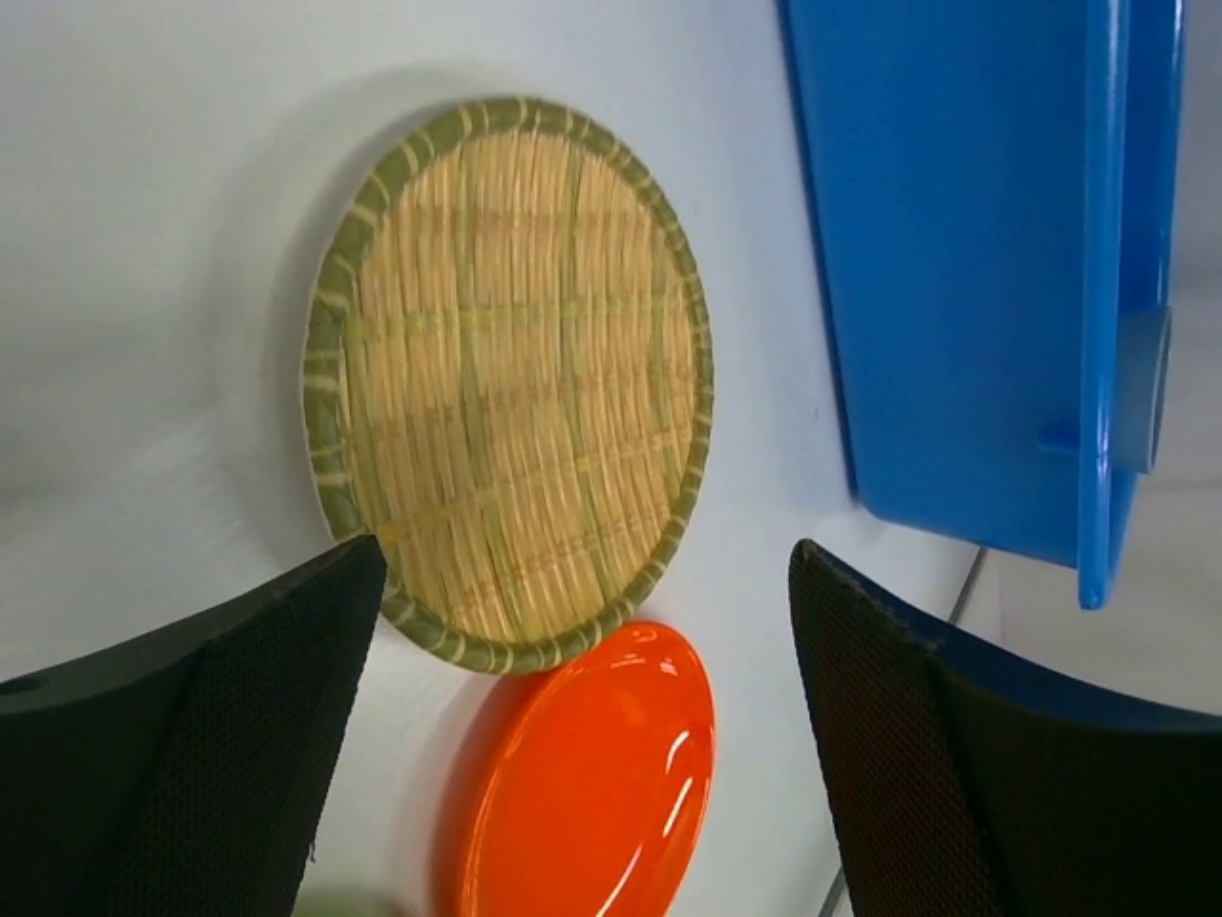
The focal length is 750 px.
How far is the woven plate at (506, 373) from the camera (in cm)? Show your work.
Physical size ≈ 16.6 cm
Opposite edges: (506, 98), (506, 671)
Apparent size = 671 - 98 = 573 px
Distance from the camera = focal length × physical size / apparent size = 750 × 16.6 / 573 = 21.7 cm
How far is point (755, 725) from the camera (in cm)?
41.4
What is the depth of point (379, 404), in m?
0.195
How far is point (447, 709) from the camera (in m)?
0.239
